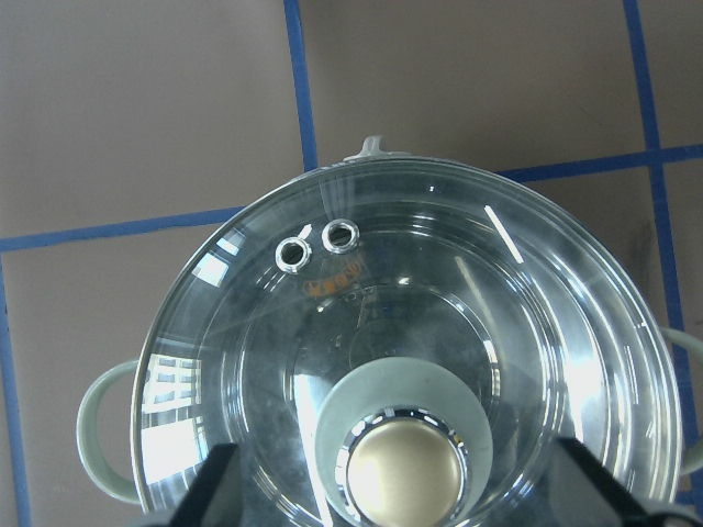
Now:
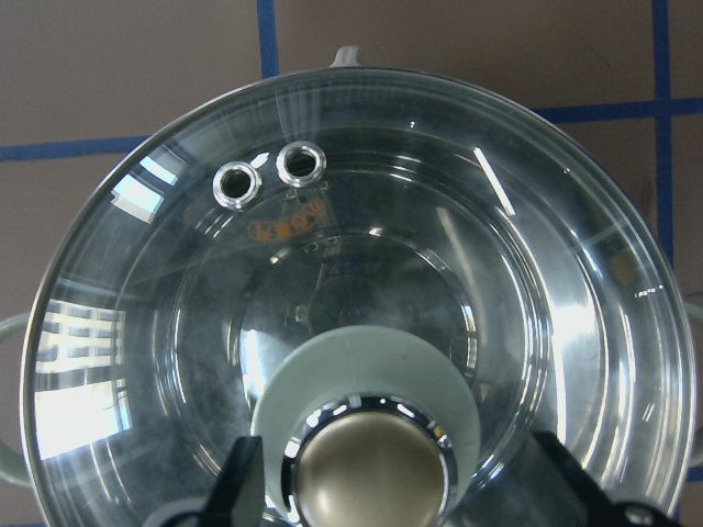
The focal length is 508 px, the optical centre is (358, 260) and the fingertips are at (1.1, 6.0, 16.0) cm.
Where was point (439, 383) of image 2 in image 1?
[457, 401]
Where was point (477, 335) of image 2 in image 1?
[499, 365]
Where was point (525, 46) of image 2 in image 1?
[525, 115]
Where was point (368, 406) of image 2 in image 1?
[400, 416]
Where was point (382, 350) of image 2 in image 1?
[410, 375]
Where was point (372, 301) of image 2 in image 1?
[405, 339]
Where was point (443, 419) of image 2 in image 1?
[460, 429]
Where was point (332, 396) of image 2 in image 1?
[371, 411]
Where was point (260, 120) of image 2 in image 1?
[308, 202]
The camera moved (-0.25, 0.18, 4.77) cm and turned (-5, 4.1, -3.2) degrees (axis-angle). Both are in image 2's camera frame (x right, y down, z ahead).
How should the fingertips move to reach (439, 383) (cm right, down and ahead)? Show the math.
Same point in image 1: (457, 401)
Lens distortion: small
With the camera's turn undone = (457, 401) rotated by (5, -4.1, 3.2) degrees = (412, 357)
Shift in x = 412 − 439 = -27 px
Pixels from centre = 412 − 358 = 54 px
Depth = (focal length × move right − pixels from centre × move ahead) ÷ shift = (508 × (-0.25) − 54 × 4.77) ÷ (-27) = (-127 − 257.58) ÷ (-27) = -384.58 ÷ (-27) = 14.2 cm
Right of the camera = (x − centre x) × depth ÷ focal length = (439 − 358) × 14.2 ÷ 508 = 2.3 cm
Down from the camera = (y − centre y) × depth ÷ focal length = (383 − 260) × 14.2 ÷ 508 = 3.4 cm
Offset = (right, down, depth) − fingertips = (2.3, 3.4, 14.2) − (1.1, 6.0, 16.0) = (1.2, -2.6, -1.8) cm
Between the fingers? no
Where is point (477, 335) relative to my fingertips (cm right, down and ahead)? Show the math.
Same point in image 1: (499, 365)
Lens distortion: small
With the camera's turn undone = (499, 365) rotated by (5, -4.1, 3.2) degrees = (454, 325)
Shift in x = 454 − 477 = -23 px
Pixels from centre = 454 − 358 = 96 px
Depth = (focal length × move right − pixels from centre × move ahead) ÷ shift = (508 × (-0.25) − 96 × 4.77) ÷ (-23) = (-127 − 457.92) ÷ (-23) = -584.92 ÷ (-23) = 25.4 cm
Right of the camera = (x − centre x) × depth ÷ focal length = (477 − 358) × 25.4 ÷ 508 = 6.0 cm
Down from the camera = (y − centre y) × depth ÷ focal length = (335 − 260) × 25.4 ÷ 508 = 3.8 cm
Offset = (right, down, depth) − fingertips = (6.0, 3.8, 25.4) − (1.1, 6.0, 16.0) = (4.9, -2.2, 9.4) cm
Between the fingers? no
